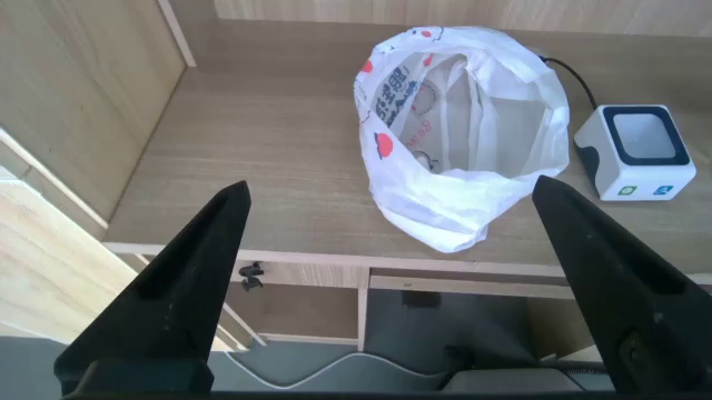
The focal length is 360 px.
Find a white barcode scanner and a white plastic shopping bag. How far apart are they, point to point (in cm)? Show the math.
White barcode scanner: pixel (638, 150), depth ≈ 43.4 cm
White plastic shopping bag: pixel (462, 122), depth ≈ 51.9 cm
Gap in the image plane ≈ 19.4 cm
Depth gap = 51.9 − 43.4 = 8.5 cm
Total distance = √(gap in the image plane² + depth gap²) = √(19.4² + 8.5²) = 21.2 cm
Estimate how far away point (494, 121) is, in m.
0.514
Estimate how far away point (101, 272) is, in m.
0.506
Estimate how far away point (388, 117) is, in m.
0.491
